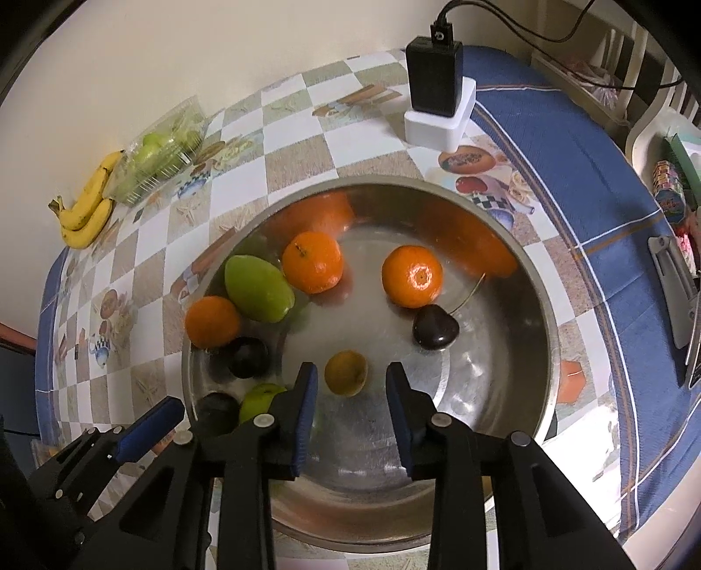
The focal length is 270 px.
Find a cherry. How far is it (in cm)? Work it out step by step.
Pixel: (434, 332)
Edge pixels: (419, 345), (447, 312)
Size in the image = sqrt((447 - 419)^2 + (345 - 312)^2) = 43 px
True size: about 2.5 cm
Distance = focal length * true size / size in the image = 270 * 2.5 / 43 = 15.7 cm
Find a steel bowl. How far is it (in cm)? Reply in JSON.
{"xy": [552, 351], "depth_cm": 11.2}
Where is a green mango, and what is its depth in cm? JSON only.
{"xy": [259, 287], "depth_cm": 16.0}
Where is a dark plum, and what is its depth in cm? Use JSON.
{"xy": [248, 356], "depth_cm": 16.5}
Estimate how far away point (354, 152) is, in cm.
22.2
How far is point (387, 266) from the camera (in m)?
0.155
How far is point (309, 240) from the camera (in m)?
0.164
